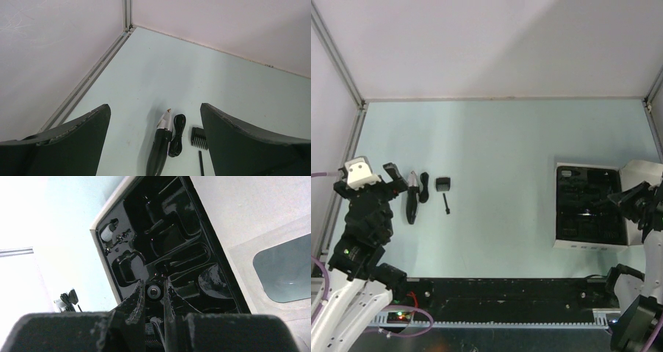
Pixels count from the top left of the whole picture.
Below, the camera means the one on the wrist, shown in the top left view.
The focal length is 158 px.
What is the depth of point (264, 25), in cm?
54.1
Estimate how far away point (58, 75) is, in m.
0.426
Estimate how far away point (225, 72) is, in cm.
57.1
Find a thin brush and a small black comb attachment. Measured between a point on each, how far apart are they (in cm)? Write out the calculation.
Thin brush: at (200, 163), depth ≈ 36.9 cm
Small black comb attachment: at (199, 138), depth ≈ 39.9 cm
Difference across the image ≈ 5.2 cm
Depth difference = 39.9 − 36.9 = 3.0 cm
Distance = √(difference across the image² + depth difference²) = √(5.2² + 3.0²) = 6.0 cm
